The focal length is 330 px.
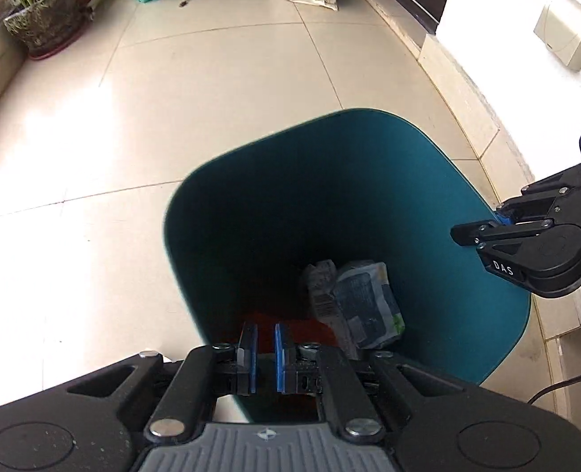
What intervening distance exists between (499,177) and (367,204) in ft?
1.381

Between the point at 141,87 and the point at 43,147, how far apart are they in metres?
0.299

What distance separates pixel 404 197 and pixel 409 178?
2.5 centimetres

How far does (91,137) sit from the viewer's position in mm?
654

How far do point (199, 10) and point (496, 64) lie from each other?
970 mm

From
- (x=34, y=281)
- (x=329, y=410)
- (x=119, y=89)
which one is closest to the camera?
(x=329, y=410)

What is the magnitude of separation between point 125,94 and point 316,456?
2.937 ft

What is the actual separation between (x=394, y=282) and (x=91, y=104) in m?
0.830

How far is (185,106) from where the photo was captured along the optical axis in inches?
27.38

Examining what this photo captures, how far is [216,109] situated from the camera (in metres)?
0.690

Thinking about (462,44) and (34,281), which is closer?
(34,281)

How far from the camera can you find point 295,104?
70.2cm

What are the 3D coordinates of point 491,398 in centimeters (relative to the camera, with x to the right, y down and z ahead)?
(5.0, 3.8, 6.3)

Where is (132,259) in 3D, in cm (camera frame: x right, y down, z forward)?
(-26.5, 3.8, 51.0)

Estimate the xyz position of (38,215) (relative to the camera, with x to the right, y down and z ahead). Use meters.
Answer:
(-0.525, -0.051, 0.549)

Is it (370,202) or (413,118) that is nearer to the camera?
(370,202)

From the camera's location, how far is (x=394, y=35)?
0.892 meters

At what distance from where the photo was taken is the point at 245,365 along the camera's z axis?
10.0 centimetres

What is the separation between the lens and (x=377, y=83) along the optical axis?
755 millimetres

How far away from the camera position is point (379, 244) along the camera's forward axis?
0.397 m

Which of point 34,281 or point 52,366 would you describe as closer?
point 52,366

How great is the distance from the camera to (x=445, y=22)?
0.654 metres

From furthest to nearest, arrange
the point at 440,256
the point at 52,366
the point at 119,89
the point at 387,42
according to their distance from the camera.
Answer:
1. the point at 387,42
2. the point at 119,89
3. the point at 52,366
4. the point at 440,256
